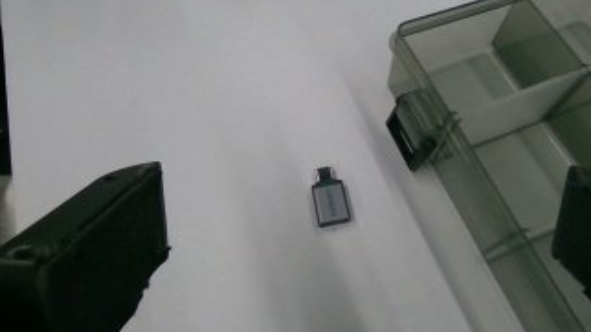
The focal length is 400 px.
<question>What's the small grey adapter plug's width, in mm? Roughly is fine. Return JSON.</question>
<answer>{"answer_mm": 15}</answer>
<question>How far is the small grey adapter plug from where the picture was taken, in mm? Roughly is fine. Return JSON.</question>
<answer>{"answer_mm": 174}</answer>
<question>Okay, and how long is the small grey adapter plug, in mm? Roughly is fine. Return JSON.</question>
<answer>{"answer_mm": 26}</answer>
